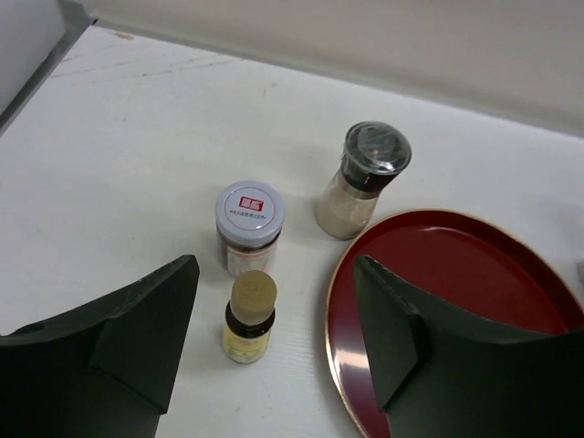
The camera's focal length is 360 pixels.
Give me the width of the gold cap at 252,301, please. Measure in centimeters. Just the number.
2.6
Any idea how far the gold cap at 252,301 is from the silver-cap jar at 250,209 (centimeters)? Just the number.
11.4
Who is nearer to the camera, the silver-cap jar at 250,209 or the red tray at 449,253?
silver-cap jar
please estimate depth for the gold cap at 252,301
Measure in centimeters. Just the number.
21.8
